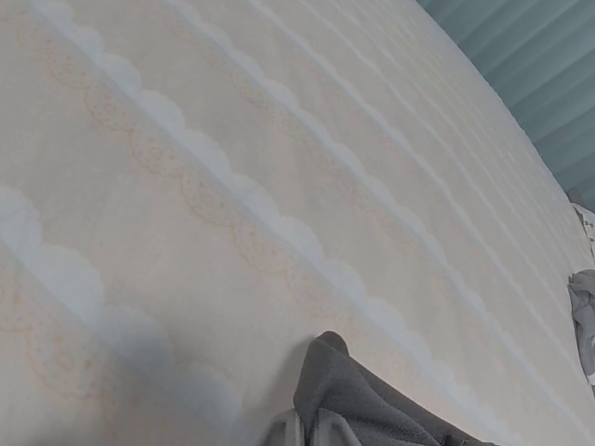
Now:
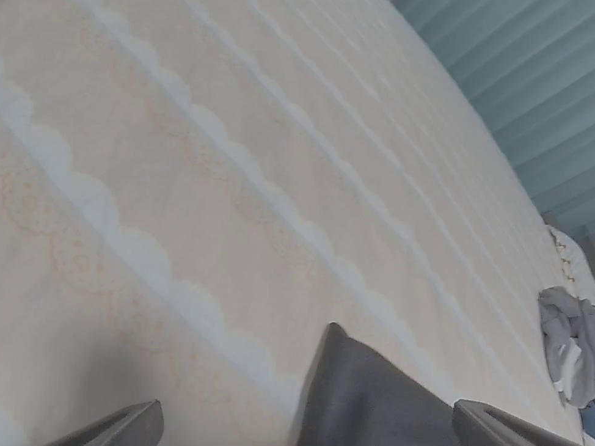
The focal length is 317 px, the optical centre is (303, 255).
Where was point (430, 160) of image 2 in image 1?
[443, 138]
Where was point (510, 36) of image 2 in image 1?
[521, 7]
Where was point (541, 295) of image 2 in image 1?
[571, 280]
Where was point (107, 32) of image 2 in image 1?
[48, 23]
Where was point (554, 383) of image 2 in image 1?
[588, 377]
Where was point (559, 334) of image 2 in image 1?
[592, 322]
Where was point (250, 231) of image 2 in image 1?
[210, 236]
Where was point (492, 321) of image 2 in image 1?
[520, 316]
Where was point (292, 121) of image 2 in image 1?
[271, 100]
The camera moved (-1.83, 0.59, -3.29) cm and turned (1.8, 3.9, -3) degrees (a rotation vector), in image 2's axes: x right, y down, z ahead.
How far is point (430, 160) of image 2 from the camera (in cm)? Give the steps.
Match in image 1: (443, 138)
Lens distortion: too large to triangulate
Estimated depth ≈ 35.9 cm
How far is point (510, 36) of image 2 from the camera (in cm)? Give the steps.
Match in image 1: (521, 7)
Lens distortion: too large to triangulate
Estimated depth ≈ 100.9 cm
